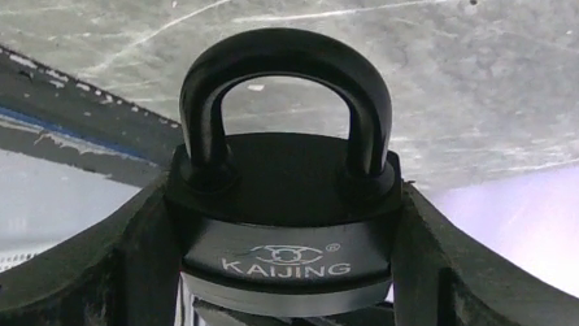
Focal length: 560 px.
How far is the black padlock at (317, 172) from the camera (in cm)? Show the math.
Real span ≈ 5.5 cm
Edges: (170, 172), (399, 172)
Span in the image = 399 - 170 = 229 px
Depth = focal length · real span / span in the image = 560 · 5.5 / 229 = 13.4 cm
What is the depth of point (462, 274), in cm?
8.4
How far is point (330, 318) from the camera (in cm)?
20.2
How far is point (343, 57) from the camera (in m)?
0.110
